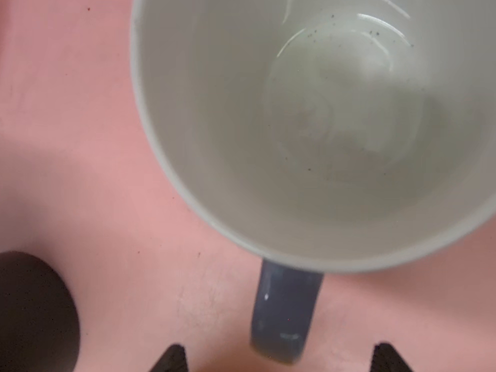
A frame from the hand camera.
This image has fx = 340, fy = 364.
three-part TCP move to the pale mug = Right: 0.034 m, then up: 0.074 m, then forward: 0.083 m.
